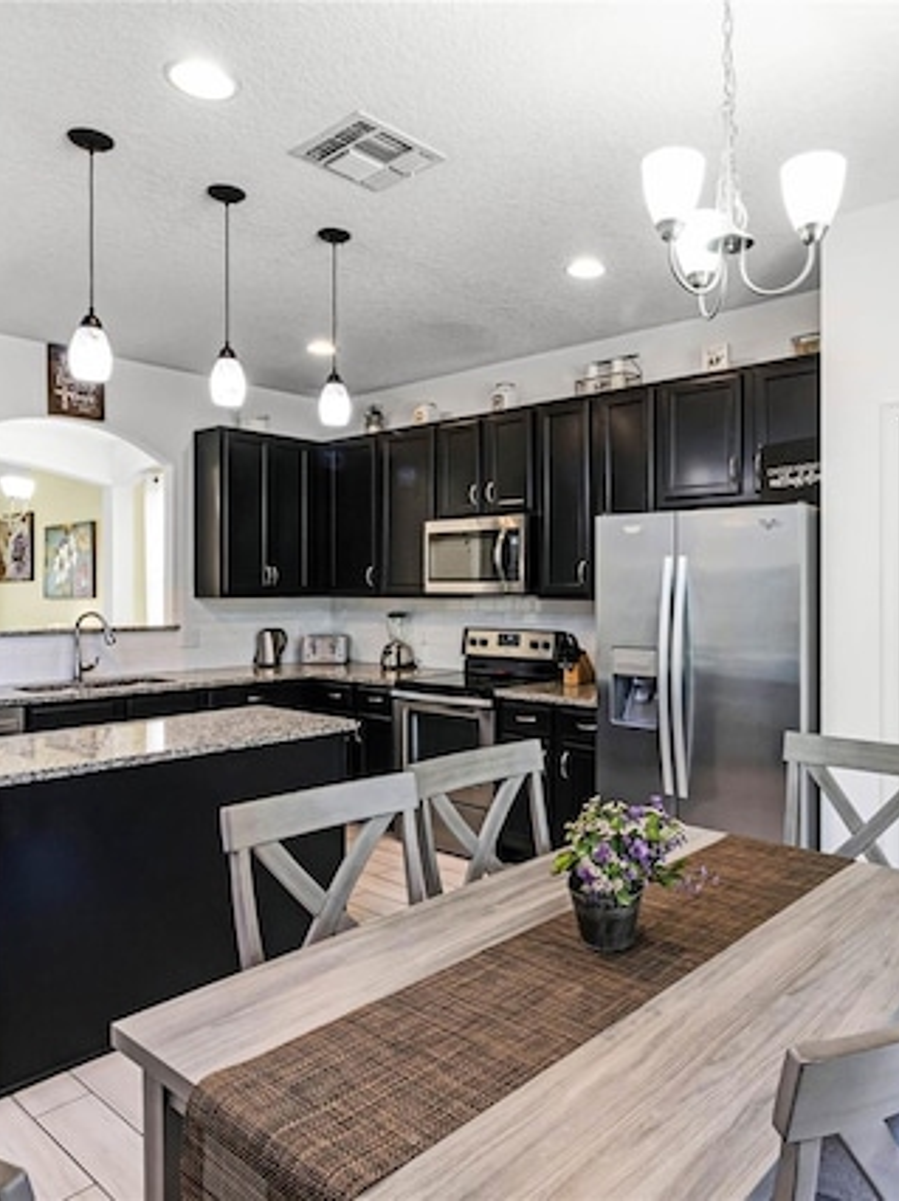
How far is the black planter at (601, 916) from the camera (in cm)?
156.2
